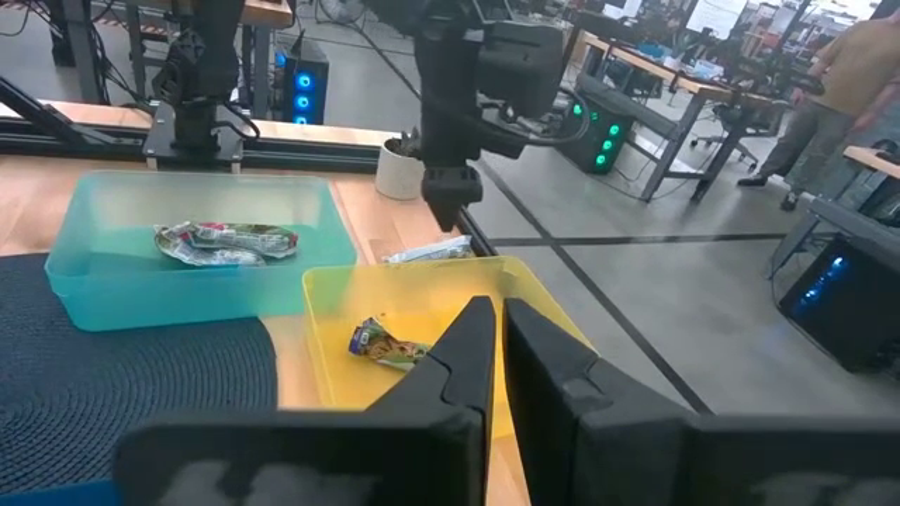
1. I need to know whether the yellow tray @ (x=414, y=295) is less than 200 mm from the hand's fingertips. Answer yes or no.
No
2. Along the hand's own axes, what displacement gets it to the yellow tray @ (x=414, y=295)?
Left: 5.1 cm, down: 17.3 cm and forward: 36.4 cm
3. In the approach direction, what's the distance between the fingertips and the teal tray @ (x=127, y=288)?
Approx. 24.6 cm
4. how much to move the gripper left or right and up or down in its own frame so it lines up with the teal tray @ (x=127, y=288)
Left: 28.3 cm and down: 10.9 cm
